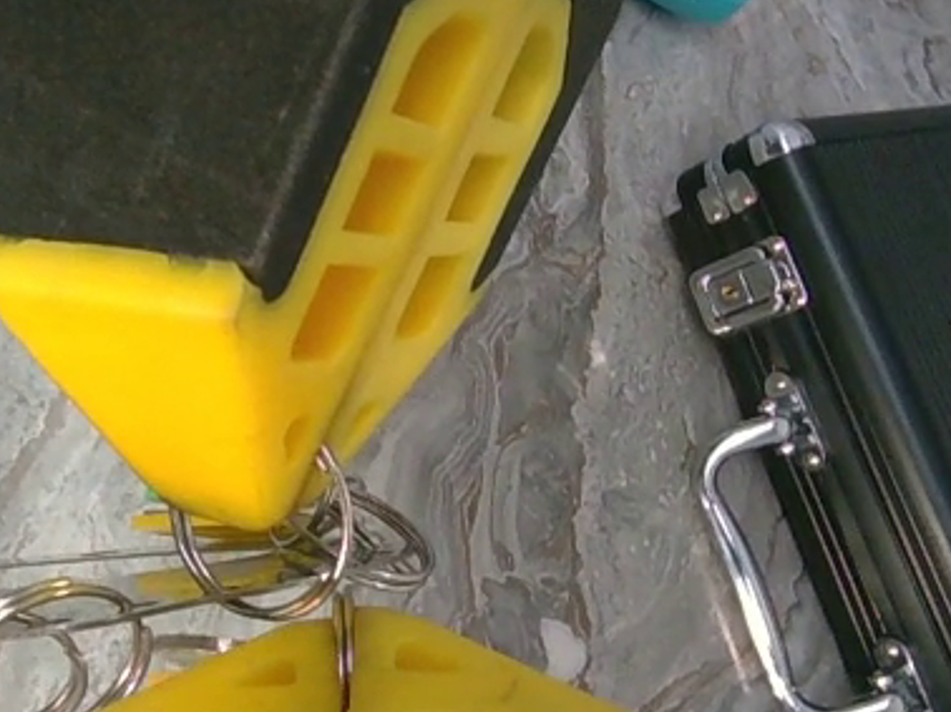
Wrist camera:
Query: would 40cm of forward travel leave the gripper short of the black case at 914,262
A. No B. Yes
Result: A
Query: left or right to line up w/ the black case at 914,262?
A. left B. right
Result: B
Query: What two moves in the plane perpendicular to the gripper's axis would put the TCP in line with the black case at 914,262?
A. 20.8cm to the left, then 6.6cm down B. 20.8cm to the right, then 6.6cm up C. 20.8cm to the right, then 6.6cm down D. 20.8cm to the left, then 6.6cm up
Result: C
